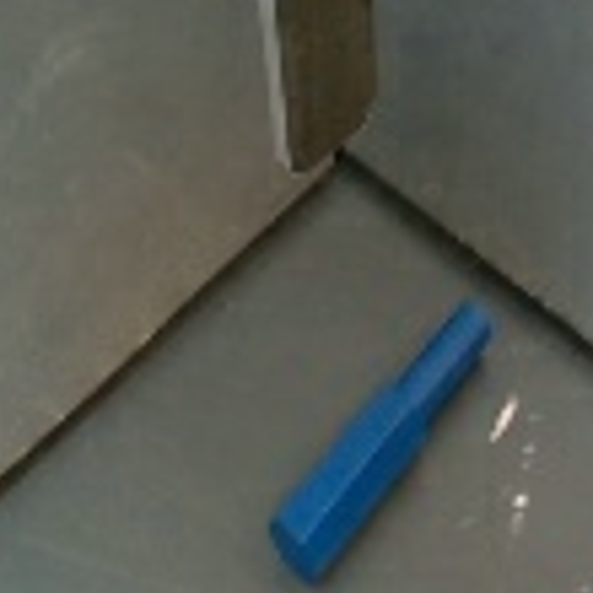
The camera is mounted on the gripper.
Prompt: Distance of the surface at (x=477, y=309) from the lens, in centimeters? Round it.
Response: 31 centimeters

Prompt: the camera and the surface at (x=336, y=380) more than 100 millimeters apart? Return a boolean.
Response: true

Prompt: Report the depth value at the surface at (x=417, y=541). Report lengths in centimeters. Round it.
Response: 28 centimeters

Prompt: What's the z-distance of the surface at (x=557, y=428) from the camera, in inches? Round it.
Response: 12 inches

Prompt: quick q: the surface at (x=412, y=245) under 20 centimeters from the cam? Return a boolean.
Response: false

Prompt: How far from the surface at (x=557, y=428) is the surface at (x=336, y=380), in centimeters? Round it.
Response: 8 centimeters

